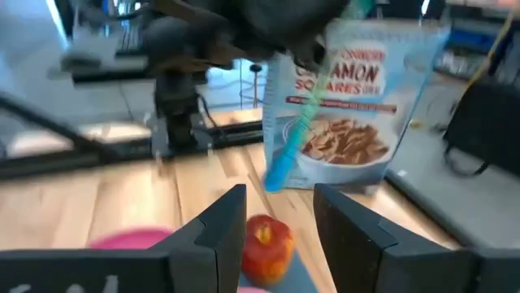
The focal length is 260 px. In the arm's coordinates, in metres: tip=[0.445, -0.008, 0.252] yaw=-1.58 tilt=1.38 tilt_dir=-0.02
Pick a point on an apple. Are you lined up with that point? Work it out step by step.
Apple: at (266, 239)
Where the gripper would land if lowered straight down: below the image
Gap right in the image ≈ 0.010 m
Gap up in the image ≈ 0.119 m
Image right, in the arm's axes = (cos(yaw), sin(yaw)) = (cos(-1.58), sin(-1.58)) = (-0.009, -1.000)
Image up, in the arm's axes = (-sin(yaw), cos(yaw)) = (1.000, -0.009)
Move = gap right × image right + gap up × image up = 0.010 × (-0.009, -1.000) + 0.119 × (1.000, -0.009) = (0.119, -0.011) m
Target = tip + move = (0.445, -0.008) + (0.119, -0.011) = (0.564, -0.019) m
Length of the move = √(0.119² + (-0.011)²) = 0.120 m
Lined up (within 0.02 m)? 0.120 ≥ 0.02, so no
